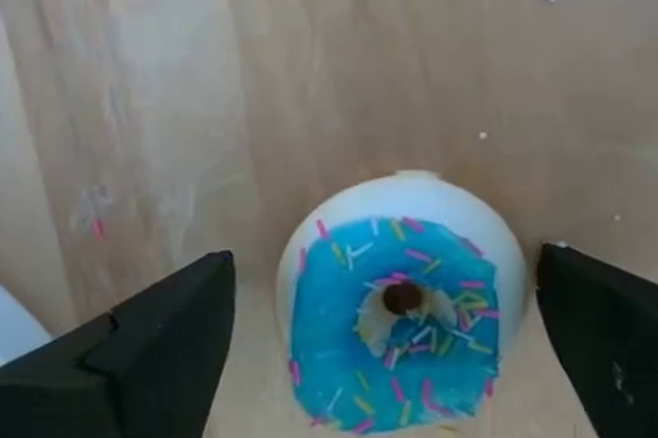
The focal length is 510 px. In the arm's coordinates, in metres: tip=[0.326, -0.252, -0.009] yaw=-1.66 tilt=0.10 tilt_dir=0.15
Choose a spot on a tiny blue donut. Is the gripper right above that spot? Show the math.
Tiny blue donut: pixel (399, 308)
Spot straight below the gripper: (383, 260)
Offset right in the image ≈ 0.001 m
Offset up in the image ≈ -0.001 m
Image right, in the arm's axes = (cos(yaw), sin(yaw)) = (cos(-1.66), sin(-1.66)) = (-0.089, -0.996)
Image up, in the arm's axes = (-sin(yaw), cos(yaw)) = (0.996, -0.089)
Move = offset right * image right + offset up * image up = 0.001 * (-0.089, -0.996) + (-0.001) * (0.996, -0.089) = (-0.001, -0.001) m
New position = tip + move = (0.326, -0.252) + (-0.001, -0.001) = (0.325, -0.253) m
Distance to move = sqrt((-0.001)^2 + (-0.001)^2) = 0.001 m
Lined up (within 0.02 m)? 0.001 < 0.02, so yes
